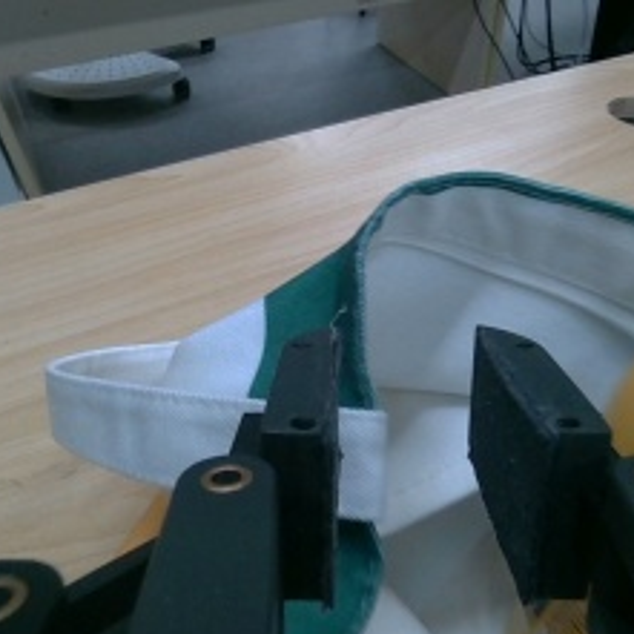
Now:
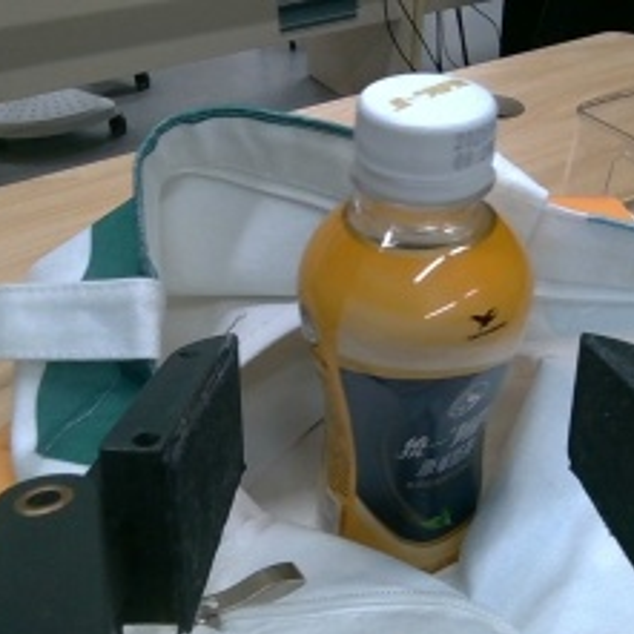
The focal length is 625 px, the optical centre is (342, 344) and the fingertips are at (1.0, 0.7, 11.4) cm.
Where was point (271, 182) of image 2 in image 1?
[508, 264]
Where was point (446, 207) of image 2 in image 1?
out of view
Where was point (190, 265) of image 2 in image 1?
[380, 352]
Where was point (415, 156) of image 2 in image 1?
out of view
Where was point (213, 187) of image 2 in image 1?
[423, 261]
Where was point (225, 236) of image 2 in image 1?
[431, 322]
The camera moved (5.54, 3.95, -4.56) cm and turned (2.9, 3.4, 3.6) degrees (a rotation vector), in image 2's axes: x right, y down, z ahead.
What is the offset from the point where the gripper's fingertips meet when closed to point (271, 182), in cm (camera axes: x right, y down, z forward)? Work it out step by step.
Match in image 1: (508, 264)
Lens distortion: small
Corrected for the turn = (508, 264) rotated by (-2.9, -3.4, -3.6) degrees = (464, 288)
Parallax in x = 464 - 271 = 193 px
Pixels from centre = 464 - 342 = 122 px
Depth = (focal length * move right - pixels from centre * move ahead) / parallax = (625 * 5.54 - 122 * (-4.56)) / 193 = (3462.5 - (-556.32)) / 193 = 4018.82 / 193 = 20.8 cm
Right of the camera = (x - centre x) * depth / focal length = (271 - 342) * 20.8 / 625 = -2.4 cm
Down from the camera = (y - centre y) * depth / focal length = (182 - 344) * 20.8 / 625 = -5.4 cm
From the fingertips = (right, down, depth) - fingertips = (-2.4, -5.4, 20.8) - (1.0, 0.7, 11.4) = (-3.4, -6.1, 9.4) cm
Between the fingers? no
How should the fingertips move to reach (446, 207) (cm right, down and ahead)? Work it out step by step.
Match in image 1: out of view, so can't triangulate
Depth ≈ 13.2 cm
Right of the camera = (x - centre x) * depth / focal length = (446 - 342) * 13.2 / 625 = 2.2 cm
Down from the camera = (y - centre y) * depth / focal length = (207 - 344) * 13.2 / 625 = -2.9 cm
From the fingertips = (right, down, depth) - fingertips = (2.2, -2.9, 13.2) - (1.0, 0.7, 11.4) = (1.2, -3.6, 1.8) cm
Between the fingers? no
